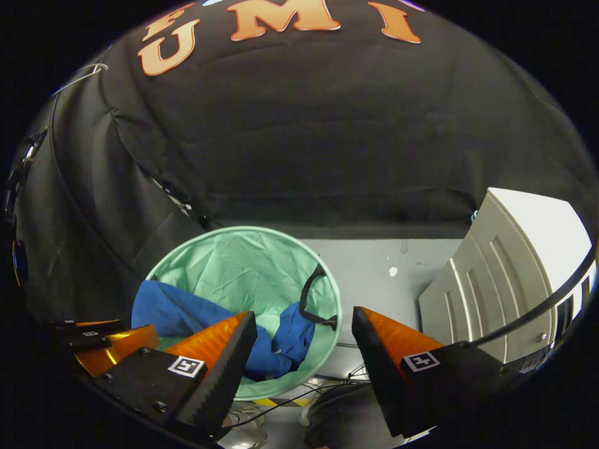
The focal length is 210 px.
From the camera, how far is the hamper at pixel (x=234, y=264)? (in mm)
approximately 483 millimetres
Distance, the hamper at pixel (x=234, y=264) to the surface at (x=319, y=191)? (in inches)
approximately 23 inches
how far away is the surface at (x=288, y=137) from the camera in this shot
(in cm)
approximately 71 centimetres
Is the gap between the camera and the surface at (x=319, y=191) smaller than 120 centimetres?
yes
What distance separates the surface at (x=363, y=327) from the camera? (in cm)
approximately 13 centimetres
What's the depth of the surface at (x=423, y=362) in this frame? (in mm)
approximately 63 millimetres
